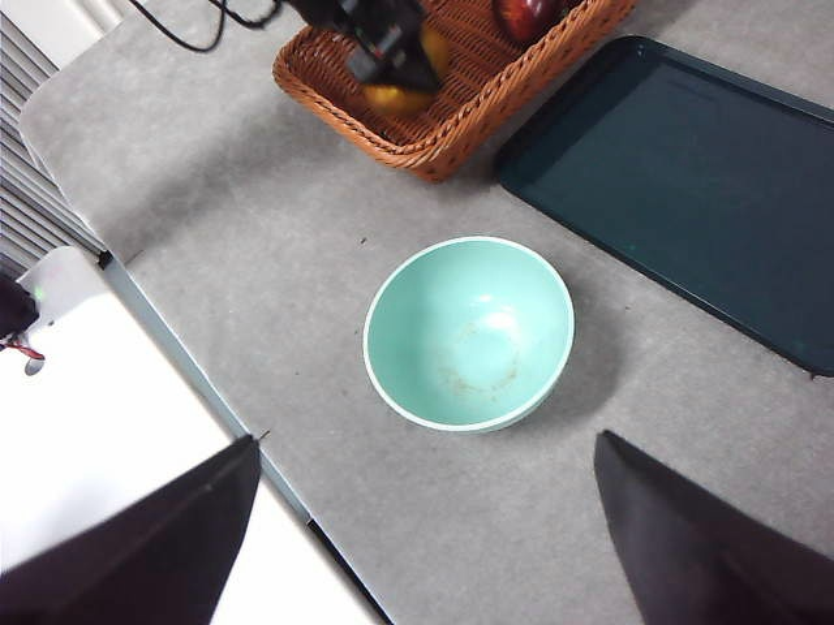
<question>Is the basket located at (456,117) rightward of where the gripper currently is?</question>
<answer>Yes.</answer>
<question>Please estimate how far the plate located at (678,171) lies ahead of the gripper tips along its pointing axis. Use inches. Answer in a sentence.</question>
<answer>The approach depth from the fingertips to the plate located at (678,171) is about 11.7 inches.</answer>
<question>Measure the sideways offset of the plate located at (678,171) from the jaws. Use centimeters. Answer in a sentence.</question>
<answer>To be in line with the plate located at (678,171), the fingertips should slide 16.8 centimeters right.</answer>
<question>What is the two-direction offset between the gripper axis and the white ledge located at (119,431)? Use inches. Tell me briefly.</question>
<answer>Move 8.8 inches left and 6.4 inches down.</answer>
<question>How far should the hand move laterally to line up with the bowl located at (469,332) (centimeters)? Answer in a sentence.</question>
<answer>Measured left/right from the fingertips, the bowl located at (469,332) sits 2.7 centimeters right.</answer>
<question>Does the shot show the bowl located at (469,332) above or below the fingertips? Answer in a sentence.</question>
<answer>The bowl located at (469,332) appears above the fingertips in the shot.</answer>
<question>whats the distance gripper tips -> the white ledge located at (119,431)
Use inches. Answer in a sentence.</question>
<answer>From the end effector fingertips to the white ledge located at (119,431) it is 15.0 inches.</answer>
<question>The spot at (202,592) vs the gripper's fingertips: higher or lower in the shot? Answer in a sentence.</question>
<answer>The spot at (202,592) is lower in the shot.</answer>
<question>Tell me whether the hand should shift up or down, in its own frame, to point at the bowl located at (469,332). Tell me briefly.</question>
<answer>The gripper should go down.</answer>
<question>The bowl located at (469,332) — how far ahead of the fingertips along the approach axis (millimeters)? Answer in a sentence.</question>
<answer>Moving straight along its axis, the tool tip reaches the level of the bowl located at (469,332) after 250 millimeters.</answer>
